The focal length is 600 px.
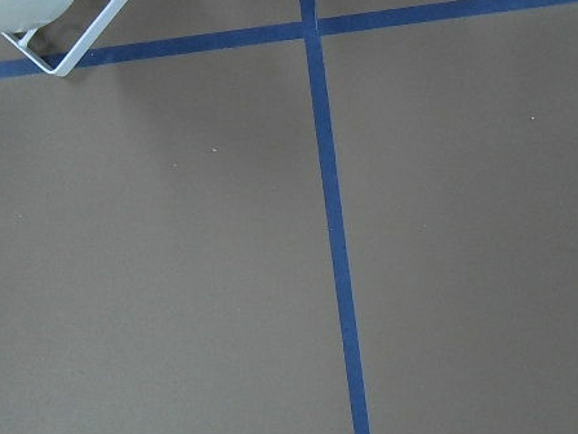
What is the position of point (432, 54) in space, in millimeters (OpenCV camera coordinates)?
(85, -96, 352)

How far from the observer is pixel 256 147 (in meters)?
0.363

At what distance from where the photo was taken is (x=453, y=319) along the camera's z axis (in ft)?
1.205

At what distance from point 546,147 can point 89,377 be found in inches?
12.41

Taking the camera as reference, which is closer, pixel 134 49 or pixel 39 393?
pixel 134 49

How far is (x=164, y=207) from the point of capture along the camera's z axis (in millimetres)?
370

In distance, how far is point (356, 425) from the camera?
378mm

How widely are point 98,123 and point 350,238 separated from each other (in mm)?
166

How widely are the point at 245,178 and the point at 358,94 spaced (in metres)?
0.084

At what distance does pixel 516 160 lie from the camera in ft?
1.166

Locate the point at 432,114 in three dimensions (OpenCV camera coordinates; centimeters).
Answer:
(8.6, -6.1, 35.5)

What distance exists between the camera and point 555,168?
354mm

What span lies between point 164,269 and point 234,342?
63 millimetres

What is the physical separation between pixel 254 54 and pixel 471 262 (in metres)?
0.181

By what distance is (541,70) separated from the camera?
34.9 centimetres

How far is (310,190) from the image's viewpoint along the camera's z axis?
364 millimetres

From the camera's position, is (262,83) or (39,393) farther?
(39,393)

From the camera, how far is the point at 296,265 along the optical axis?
0.369 metres

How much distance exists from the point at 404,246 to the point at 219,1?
0.598 ft

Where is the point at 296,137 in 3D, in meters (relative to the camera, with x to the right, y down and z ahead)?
(0.004, -0.048, 0.361)

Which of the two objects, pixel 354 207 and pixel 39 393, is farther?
pixel 39 393
